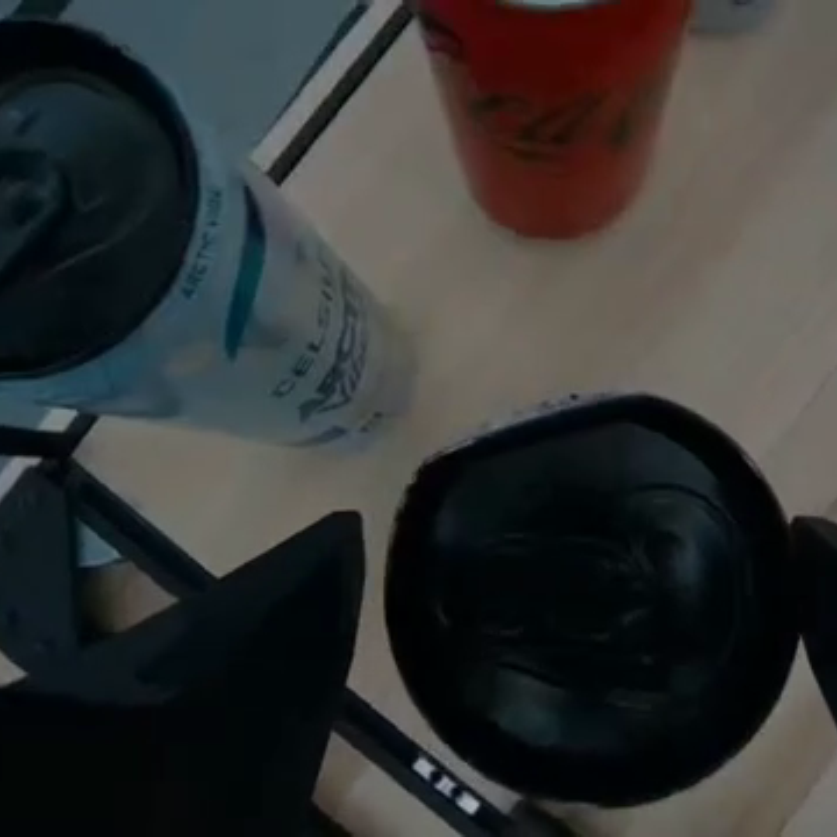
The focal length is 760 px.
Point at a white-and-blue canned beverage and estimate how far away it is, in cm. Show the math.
Pixel: (87, 263)
Edges: (15, 395), (229, 162)
Apparent size = √((229 − 15)² + (395 − 162)²) = 316 px
True size ≈ 4.6 cm
Depth = focal length × true size ÷ apparent size = 760 × 4.6 ÷ 316 = 11.1 cm
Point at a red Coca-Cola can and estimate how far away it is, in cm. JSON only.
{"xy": [552, 66], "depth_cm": 15.3}
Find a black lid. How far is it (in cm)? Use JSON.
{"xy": [19, 175], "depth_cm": 10.9}
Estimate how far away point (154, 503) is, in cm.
26.4
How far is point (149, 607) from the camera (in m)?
0.299
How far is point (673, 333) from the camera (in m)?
0.257
